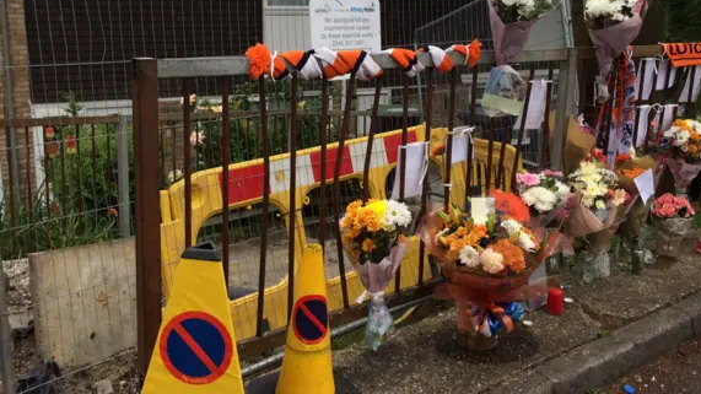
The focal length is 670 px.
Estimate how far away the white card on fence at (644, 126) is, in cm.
442.6
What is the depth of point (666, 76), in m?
4.484
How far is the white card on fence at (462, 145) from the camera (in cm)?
343.4
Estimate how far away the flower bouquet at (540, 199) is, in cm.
347.5
